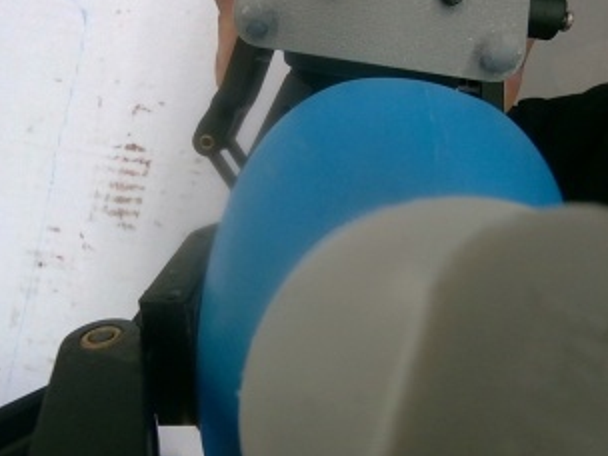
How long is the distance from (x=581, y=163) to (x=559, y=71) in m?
0.856

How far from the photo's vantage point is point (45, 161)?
366 millimetres

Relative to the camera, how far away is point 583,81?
1.058 m

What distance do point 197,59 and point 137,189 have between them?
0.122m

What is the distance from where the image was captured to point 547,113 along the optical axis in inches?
16.79

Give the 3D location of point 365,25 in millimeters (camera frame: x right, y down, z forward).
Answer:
(17, -57, 122)

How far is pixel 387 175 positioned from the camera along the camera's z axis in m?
0.072

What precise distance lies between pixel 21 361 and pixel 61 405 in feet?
1.221

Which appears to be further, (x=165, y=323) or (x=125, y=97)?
(x=125, y=97)

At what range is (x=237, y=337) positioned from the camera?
75mm

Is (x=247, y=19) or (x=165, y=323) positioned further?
(x=247, y=19)

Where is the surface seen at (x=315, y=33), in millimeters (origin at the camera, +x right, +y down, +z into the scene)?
(3, -55, 123)

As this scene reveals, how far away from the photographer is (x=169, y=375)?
85 millimetres

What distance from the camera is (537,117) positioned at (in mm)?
433

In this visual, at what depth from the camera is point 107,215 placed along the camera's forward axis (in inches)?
14.46

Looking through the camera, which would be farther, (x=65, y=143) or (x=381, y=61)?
(x=65, y=143)

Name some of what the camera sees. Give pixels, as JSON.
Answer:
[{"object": "white cap", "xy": [489, 335]}]

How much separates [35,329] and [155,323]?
350mm
